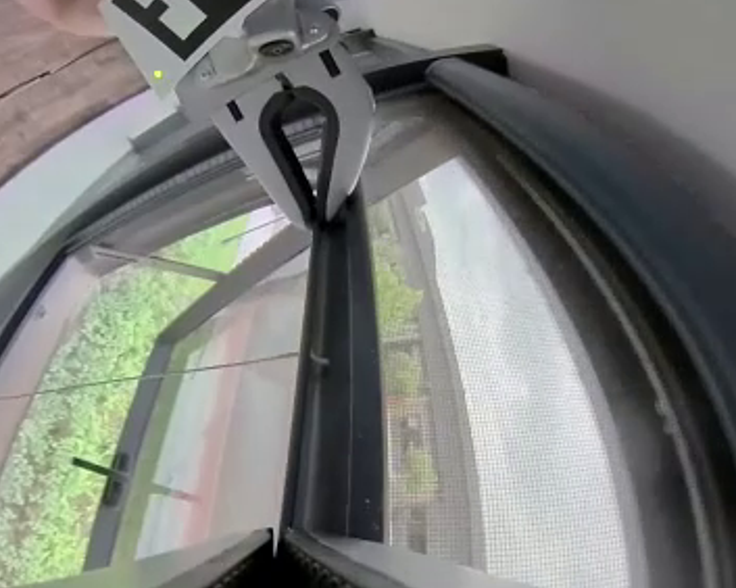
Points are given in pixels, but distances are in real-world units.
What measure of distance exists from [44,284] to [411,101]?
2.317 ft

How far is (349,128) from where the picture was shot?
18.8 cm

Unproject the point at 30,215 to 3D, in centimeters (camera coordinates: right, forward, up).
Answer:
(-147.3, 95.4, 48.4)

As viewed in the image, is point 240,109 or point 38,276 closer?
point 240,109

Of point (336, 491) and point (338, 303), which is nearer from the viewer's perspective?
point (336, 491)

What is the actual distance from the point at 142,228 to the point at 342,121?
0.489 metres

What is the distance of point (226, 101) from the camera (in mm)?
172

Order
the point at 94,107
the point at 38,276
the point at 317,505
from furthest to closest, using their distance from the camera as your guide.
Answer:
the point at 94,107
the point at 38,276
the point at 317,505

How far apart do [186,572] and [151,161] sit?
608 mm

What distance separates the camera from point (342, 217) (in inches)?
8.16

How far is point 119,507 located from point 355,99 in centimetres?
72.6

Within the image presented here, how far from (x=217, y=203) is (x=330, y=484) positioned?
1.616 feet

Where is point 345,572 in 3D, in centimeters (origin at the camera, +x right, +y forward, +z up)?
(-0.2, 5.8, -6.6)

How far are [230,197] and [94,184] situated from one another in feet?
5.286

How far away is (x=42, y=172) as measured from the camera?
107.1 cm

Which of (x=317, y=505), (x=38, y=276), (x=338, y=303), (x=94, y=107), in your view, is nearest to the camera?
(x=317, y=505)

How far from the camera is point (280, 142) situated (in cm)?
19.5

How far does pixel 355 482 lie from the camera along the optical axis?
0.101 metres

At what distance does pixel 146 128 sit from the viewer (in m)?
1.861

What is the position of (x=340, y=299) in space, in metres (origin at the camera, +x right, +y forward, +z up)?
(-0.013, 0.156, -0.002)

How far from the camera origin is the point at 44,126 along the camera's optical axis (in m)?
1.143

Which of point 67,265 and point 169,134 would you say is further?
point 169,134

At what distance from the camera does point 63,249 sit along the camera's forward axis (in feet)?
1.579
